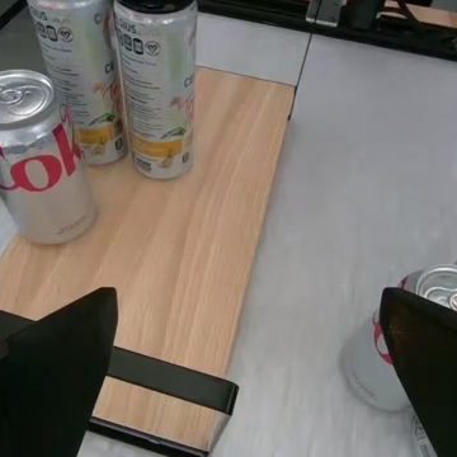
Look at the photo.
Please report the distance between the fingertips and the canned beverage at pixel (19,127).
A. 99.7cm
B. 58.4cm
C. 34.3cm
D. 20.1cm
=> D. 20.1cm
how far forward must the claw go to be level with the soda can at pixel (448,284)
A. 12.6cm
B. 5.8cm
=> A. 12.6cm
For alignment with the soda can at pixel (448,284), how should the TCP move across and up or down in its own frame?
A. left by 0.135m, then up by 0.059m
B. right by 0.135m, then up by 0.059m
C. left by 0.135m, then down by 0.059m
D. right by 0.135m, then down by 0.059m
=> D. right by 0.135m, then down by 0.059m
